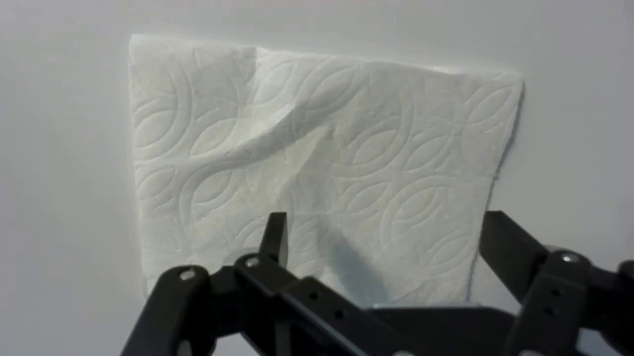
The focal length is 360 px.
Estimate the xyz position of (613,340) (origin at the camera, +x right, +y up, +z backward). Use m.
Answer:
(0.092, -0.050, -0.114)

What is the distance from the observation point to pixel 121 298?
201 millimetres

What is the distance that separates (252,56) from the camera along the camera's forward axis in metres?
0.163

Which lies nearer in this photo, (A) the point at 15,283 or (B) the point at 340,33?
(B) the point at 340,33

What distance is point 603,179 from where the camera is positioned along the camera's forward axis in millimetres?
195

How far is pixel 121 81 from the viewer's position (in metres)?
0.164

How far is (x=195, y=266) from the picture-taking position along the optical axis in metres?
0.111

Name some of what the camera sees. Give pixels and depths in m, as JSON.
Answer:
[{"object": "napkin", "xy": [366, 138], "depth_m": 0.177}]

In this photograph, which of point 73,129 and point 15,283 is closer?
point 73,129

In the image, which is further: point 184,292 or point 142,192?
point 142,192

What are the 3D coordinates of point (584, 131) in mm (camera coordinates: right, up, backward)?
(135, 25, -185)

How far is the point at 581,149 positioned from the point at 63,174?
0.854 feet

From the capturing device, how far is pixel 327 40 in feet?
0.538

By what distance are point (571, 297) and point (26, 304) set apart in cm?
25.1

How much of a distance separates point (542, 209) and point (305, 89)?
0.472ft

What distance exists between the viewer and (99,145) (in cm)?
17.3

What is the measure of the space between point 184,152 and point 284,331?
110 millimetres

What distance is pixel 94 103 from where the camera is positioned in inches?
6.56
